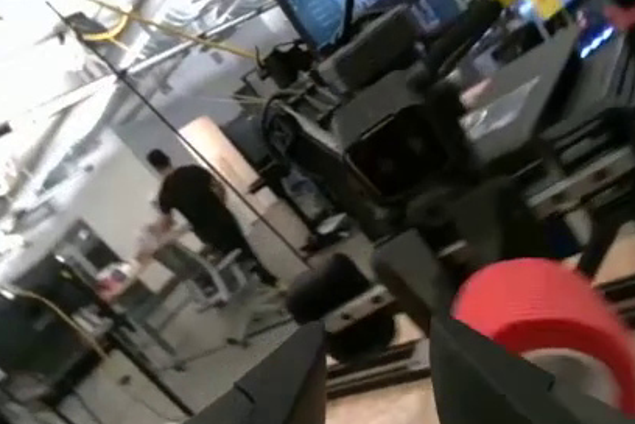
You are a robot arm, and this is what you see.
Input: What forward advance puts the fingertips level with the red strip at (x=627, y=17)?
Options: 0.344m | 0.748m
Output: 0.344m
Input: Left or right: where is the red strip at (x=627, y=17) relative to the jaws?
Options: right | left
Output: right
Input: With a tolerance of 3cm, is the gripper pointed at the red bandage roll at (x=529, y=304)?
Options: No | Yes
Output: No
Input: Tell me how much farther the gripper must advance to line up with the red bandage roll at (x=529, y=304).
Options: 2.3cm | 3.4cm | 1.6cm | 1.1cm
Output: 3.4cm
